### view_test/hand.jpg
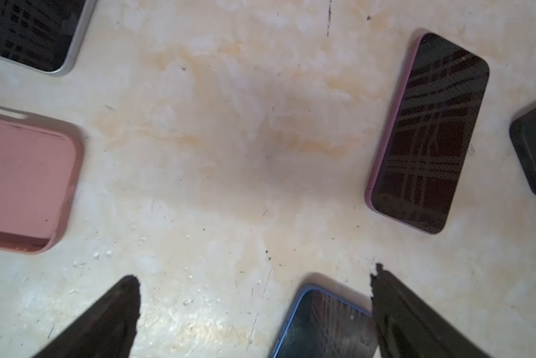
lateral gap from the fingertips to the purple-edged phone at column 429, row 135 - 14.4 cm to the right
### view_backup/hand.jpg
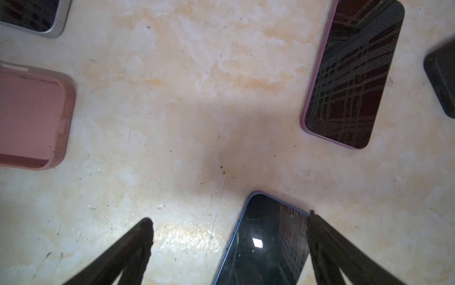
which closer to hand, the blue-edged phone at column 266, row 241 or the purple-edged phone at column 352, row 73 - The blue-edged phone
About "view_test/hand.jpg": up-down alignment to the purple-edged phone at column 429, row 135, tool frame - 0.7 cm up
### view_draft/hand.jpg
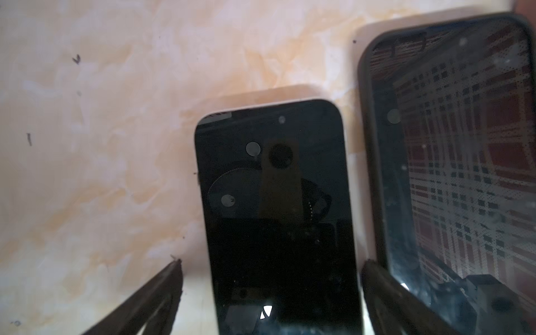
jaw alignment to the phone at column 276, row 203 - 0.3 cm to the right, 3.3 cm up
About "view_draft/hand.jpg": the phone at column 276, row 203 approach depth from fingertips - 1.1 cm
